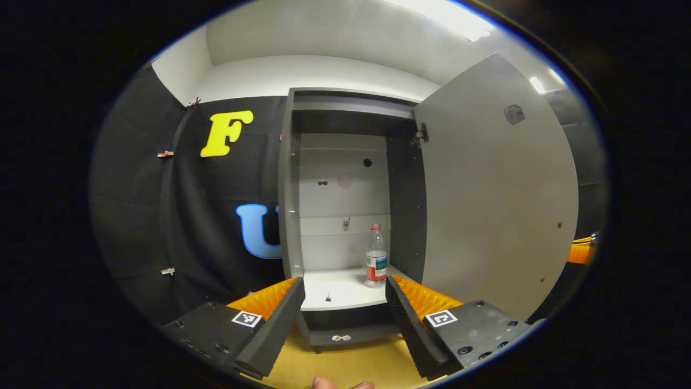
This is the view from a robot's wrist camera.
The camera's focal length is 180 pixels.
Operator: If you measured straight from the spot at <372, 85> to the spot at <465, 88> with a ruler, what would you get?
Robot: about 41.0 inches
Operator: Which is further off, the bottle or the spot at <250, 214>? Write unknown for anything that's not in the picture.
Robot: the spot at <250, 214>
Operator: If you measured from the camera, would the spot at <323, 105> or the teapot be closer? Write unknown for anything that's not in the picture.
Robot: unknown
